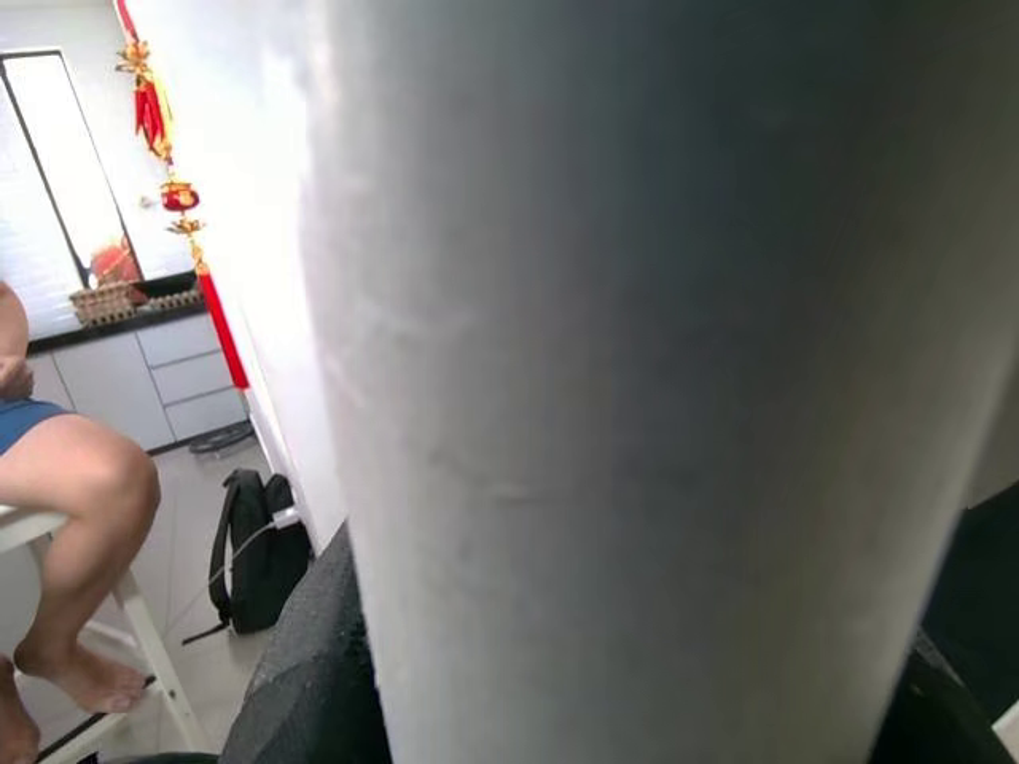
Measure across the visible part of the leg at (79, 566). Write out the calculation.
Actual span ≈ 41.3 cm
Edges: (79, 417), (79, 704)
Span in the image = 704 − 417 = 287 px
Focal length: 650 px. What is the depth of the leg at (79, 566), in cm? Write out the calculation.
Depth = focal length × actual span ÷ span in the image = 650 × 41.3 ÷ 287 = 93.5 cm
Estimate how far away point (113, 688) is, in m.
0.94
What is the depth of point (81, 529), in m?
0.86
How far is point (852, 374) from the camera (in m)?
0.05
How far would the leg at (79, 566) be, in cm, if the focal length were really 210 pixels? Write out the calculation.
Depth = focal length × actual span ÷ span in the image = 210 × 41.3 ÷ 287 = 30.2 cm
